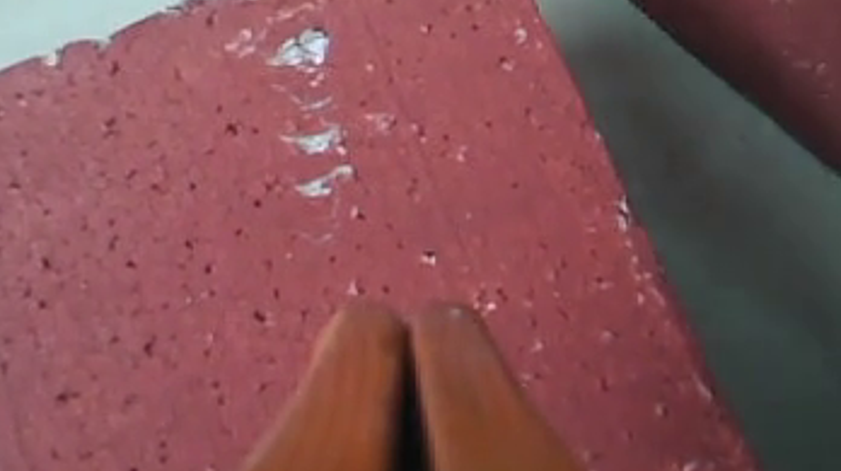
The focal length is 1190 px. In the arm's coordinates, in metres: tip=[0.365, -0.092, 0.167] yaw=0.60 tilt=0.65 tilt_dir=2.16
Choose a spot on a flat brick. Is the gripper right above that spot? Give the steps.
Flat brick: pixel (182, 233)
Where the gripper would land: (391, 418)
Gap right in the picture: about -0.037 m
Gap up in the picture: about 0.030 m
Picture right, in the arm's axes = (cos(yaw), sin(yaw)) = (cos(0.60), sin(0.60)) = (0.825, 0.565)
Picture up, in the arm's axes = (-sin(yaw), cos(yaw)) = (-0.565, 0.825)
Move = gap right * picture right + gap up * picture up = -0.037 * (0.825, 0.565) + 0.030 * (-0.565, 0.825) = (-0.047, 0.004) m
Target = tip + move = (0.365, -0.092) + (-0.047, 0.004) = (0.318, -0.088) m
Length of the move = sqrt((-0.047)^2 + 0.004^2) = 0.047 m
Lined up (within 0.02 m)? 0.047 >= 0.02, so no
